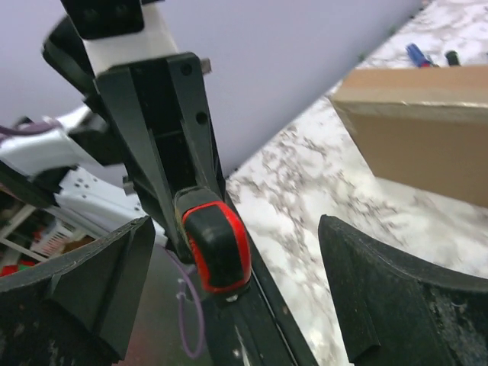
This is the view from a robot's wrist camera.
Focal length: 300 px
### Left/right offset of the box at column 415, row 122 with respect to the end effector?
Right 19.8 cm.

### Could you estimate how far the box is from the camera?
~33.3 cm.

